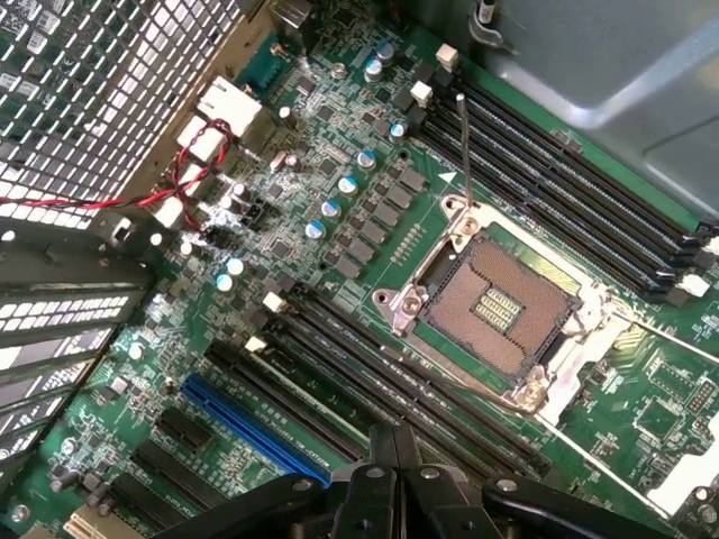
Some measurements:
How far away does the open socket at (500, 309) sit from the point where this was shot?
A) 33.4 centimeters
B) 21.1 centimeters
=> B)
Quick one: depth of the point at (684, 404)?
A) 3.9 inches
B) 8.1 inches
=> B)
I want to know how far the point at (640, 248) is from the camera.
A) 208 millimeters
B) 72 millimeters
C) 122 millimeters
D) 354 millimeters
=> A)
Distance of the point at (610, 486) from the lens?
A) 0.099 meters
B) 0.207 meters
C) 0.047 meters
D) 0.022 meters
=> B)
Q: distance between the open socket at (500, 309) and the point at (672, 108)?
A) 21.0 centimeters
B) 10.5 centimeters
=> B)
